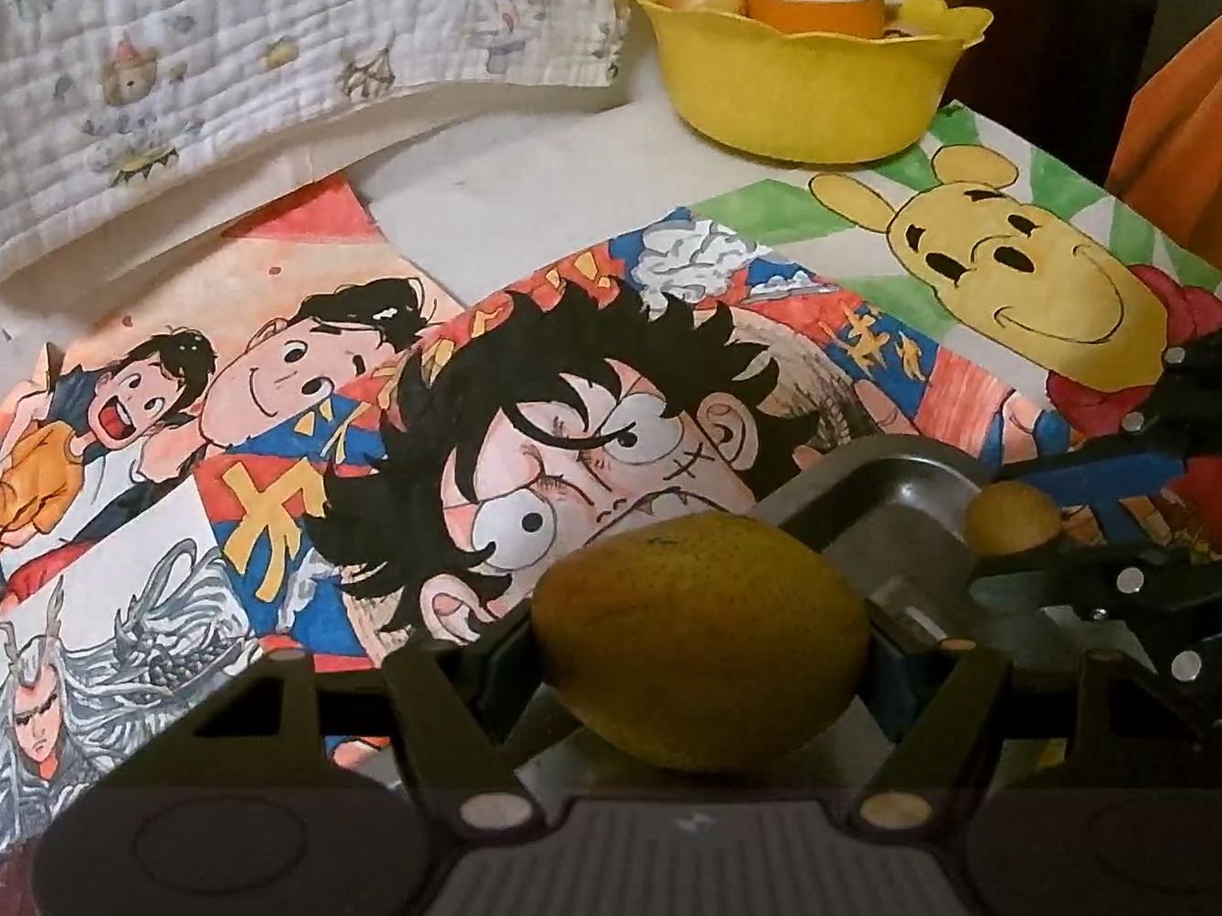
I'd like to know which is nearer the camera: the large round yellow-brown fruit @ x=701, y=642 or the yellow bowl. The large round yellow-brown fruit.
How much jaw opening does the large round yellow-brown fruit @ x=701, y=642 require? 64 mm.
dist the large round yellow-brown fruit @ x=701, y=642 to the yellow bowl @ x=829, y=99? 303 mm.
